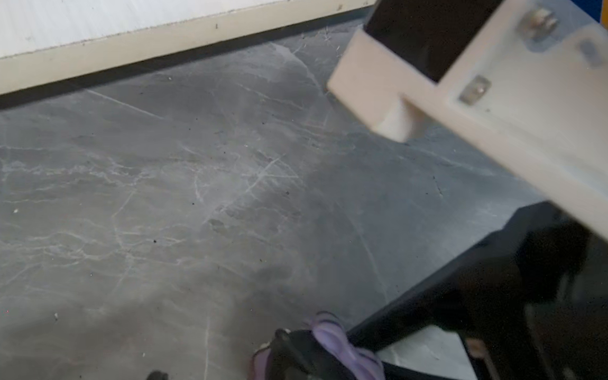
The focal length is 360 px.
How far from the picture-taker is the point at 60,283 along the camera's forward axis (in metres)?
0.14

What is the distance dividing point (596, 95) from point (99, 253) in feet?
0.57

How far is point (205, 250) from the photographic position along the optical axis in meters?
0.17

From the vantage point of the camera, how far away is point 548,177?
88mm

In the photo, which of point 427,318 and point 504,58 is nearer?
point 504,58

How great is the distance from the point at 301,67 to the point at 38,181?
0.608 feet

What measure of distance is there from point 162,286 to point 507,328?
0.13 m

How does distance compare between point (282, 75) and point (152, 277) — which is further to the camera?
point (282, 75)

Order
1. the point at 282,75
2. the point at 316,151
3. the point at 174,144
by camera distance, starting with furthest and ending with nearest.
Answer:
the point at 282,75, the point at 316,151, the point at 174,144

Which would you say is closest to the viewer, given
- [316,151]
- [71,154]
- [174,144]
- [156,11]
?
[156,11]

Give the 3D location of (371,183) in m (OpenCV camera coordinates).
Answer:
(0.039, -0.004, 0.236)

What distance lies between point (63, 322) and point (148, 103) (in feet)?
0.40

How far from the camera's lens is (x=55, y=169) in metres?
0.16

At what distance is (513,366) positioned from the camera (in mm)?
105

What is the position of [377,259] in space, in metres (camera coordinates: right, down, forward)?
(0.038, 0.036, 0.211)

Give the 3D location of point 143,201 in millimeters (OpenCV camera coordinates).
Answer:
(-84, 6, 172)

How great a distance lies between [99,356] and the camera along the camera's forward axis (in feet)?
0.44

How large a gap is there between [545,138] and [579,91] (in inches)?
0.41

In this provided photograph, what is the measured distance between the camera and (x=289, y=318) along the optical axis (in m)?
0.18

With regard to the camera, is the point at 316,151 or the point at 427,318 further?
the point at 316,151

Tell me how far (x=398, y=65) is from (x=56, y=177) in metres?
0.16

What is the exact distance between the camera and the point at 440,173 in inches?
10.32

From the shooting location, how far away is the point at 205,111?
21.3 cm
